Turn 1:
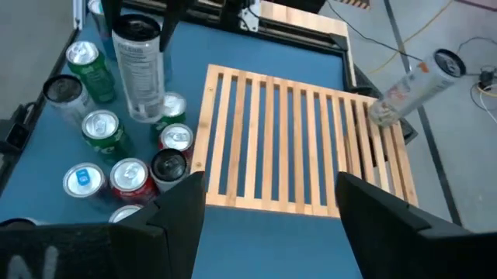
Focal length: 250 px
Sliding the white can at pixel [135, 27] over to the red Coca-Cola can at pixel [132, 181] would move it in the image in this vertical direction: down.
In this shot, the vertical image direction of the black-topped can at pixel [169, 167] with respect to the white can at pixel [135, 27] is down.
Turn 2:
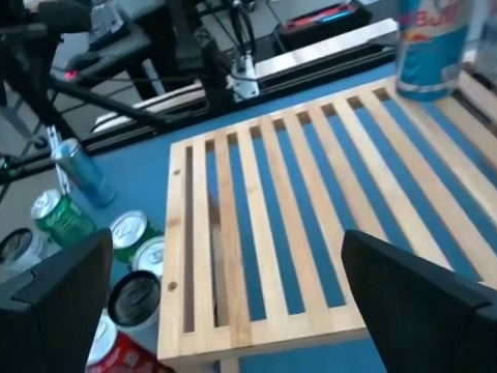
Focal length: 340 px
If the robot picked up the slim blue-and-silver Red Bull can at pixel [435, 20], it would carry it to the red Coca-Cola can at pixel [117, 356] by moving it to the left in the frame.
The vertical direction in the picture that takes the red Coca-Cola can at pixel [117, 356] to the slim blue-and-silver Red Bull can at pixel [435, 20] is up.
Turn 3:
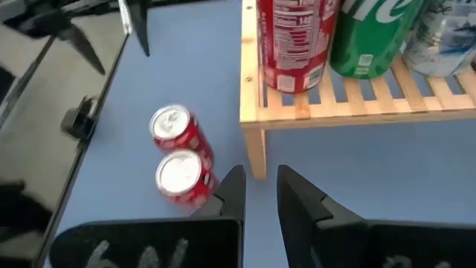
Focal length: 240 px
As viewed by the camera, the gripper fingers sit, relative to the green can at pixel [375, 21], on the left.
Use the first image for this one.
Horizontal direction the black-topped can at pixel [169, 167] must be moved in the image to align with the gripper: right.
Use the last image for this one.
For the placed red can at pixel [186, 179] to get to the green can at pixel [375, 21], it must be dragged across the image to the right.
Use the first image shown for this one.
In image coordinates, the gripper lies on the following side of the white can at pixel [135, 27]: right.
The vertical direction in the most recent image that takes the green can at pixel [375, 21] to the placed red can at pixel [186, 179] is down.
